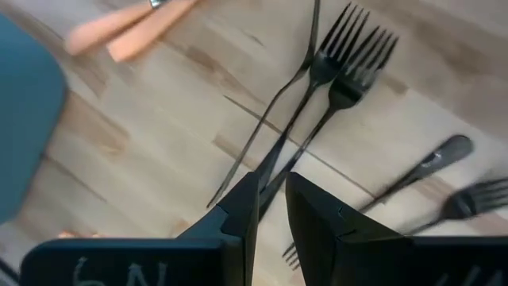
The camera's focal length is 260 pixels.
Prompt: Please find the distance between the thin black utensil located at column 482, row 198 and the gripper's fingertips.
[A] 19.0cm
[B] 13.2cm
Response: [A] 19.0cm

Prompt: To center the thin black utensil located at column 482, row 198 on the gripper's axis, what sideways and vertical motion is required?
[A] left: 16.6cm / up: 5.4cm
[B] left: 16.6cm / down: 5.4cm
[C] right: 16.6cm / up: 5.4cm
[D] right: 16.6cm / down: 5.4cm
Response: [D] right: 16.6cm / down: 5.4cm

